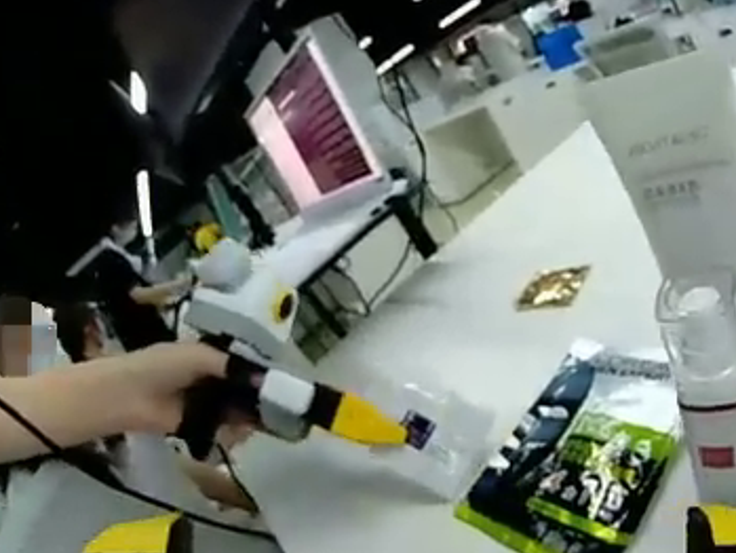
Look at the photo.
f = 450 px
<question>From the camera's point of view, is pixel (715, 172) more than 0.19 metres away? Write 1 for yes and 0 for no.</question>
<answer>0</answer>
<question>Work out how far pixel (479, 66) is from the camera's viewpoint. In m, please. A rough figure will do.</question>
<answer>4.18 metres</answer>
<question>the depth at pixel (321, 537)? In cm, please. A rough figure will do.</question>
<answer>30 centimetres</answer>
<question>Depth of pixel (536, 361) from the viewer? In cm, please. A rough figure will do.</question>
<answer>33 centimetres</answer>
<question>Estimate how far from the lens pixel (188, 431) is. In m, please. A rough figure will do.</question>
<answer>0.31 metres</answer>
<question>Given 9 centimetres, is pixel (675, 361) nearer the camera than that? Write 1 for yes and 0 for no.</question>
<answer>0</answer>
